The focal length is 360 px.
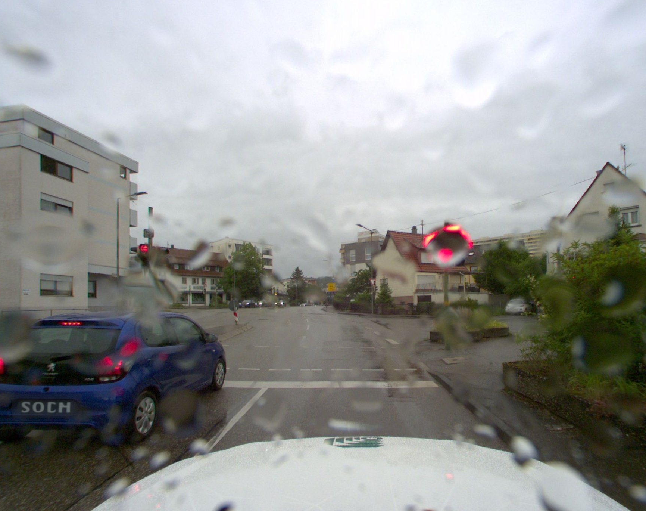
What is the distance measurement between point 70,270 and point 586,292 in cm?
3410

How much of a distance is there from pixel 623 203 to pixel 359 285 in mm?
28652

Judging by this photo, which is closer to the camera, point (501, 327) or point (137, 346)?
point (137, 346)

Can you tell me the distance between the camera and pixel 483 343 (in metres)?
10.4

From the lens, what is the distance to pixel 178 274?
78.0 metres

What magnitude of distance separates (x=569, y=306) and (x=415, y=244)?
3567 cm

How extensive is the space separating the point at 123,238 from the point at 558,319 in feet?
131

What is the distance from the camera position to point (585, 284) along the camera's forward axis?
370 centimetres

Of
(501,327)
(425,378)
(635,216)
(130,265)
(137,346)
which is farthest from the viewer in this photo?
(130,265)

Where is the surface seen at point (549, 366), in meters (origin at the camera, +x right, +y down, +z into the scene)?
(2.92, 1.40, 4.33)

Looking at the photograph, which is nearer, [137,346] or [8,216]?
[137,346]

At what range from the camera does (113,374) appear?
152 inches

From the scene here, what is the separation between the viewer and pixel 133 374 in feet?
12.8

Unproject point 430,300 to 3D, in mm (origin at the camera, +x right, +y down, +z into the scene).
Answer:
(10209, 4252, 33238)

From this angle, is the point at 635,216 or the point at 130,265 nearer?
the point at 635,216

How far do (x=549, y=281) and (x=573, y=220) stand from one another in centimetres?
2774

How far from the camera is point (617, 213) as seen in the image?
23063 millimetres

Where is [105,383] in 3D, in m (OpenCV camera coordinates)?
(-2.27, 1.33, 3.85)

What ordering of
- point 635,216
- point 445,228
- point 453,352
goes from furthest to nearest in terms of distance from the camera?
1. point 635,216
2. point 445,228
3. point 453,352

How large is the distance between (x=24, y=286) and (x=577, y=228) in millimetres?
39725

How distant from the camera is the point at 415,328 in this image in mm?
17738

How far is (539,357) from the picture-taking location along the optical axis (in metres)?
4.60

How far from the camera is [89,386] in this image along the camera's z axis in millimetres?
3754
